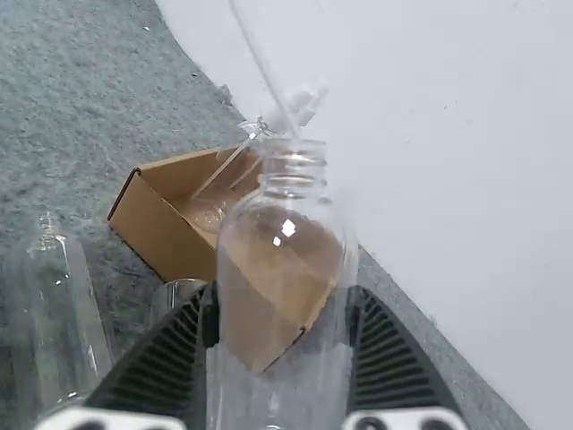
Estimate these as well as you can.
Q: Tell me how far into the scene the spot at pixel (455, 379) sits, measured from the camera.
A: 405 millimetres.
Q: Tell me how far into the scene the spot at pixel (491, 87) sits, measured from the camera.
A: 410 millimetres.
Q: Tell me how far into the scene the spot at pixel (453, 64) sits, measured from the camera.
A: 422 millimetres.
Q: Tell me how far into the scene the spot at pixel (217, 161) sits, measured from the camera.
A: 350 millimetres.
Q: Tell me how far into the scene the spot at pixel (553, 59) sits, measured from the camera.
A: 388 millimetres.
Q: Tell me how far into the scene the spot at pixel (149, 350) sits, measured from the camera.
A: 92 millimetres.
